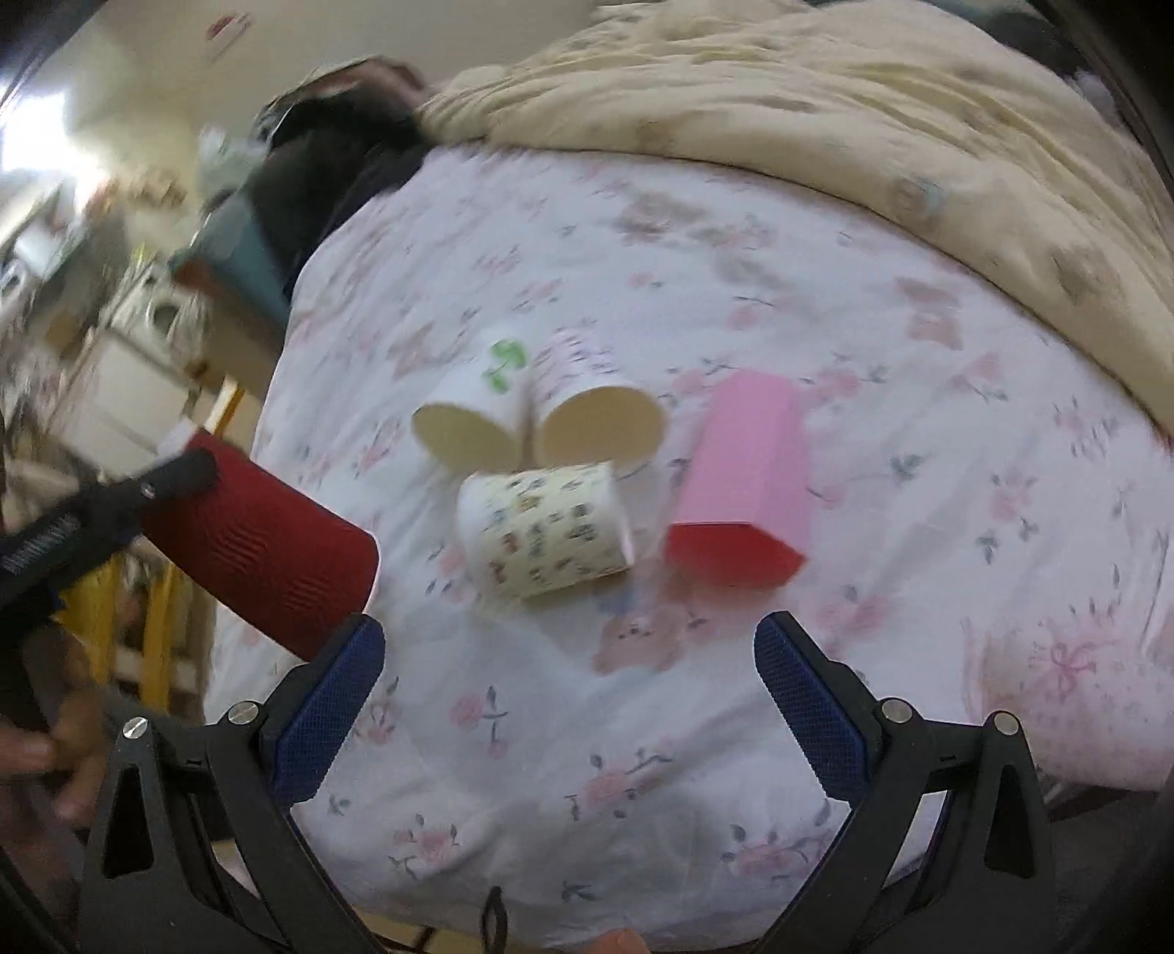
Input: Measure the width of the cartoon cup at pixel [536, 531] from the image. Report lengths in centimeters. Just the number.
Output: 7.6
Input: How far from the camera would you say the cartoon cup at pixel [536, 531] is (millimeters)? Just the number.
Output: 197
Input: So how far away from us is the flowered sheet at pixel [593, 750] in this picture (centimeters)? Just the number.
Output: 18.5
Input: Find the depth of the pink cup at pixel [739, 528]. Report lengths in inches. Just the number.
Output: 6.4
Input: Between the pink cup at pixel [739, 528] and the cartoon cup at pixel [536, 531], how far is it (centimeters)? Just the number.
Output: 8.7
